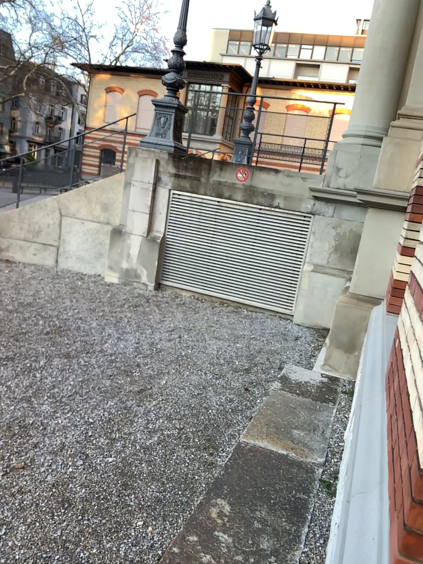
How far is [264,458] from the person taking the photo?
3113 millimetres

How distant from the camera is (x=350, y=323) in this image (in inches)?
191

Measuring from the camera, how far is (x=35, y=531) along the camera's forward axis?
223 centimetres

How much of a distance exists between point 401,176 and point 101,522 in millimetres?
3918

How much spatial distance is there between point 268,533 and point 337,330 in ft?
9.27

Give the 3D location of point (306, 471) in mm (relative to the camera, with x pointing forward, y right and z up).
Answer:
(3029, 614, -1258)

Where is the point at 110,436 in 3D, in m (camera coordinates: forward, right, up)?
(3.13, -0.67, -1.06)

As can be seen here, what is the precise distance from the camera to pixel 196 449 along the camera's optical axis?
3.14m

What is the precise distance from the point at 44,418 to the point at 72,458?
20.7 inches

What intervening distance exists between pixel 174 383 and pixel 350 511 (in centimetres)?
276

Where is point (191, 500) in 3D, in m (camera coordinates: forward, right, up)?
(2.62, -0.11, -1.25)

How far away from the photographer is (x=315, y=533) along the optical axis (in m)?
2.46

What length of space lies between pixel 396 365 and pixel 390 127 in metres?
3.19

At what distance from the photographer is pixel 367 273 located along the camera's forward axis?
4.84 metres

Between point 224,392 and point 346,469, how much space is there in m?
2.39

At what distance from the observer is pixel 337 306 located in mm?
4934

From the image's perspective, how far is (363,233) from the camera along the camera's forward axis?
16.0 feet

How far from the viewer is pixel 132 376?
164 inches
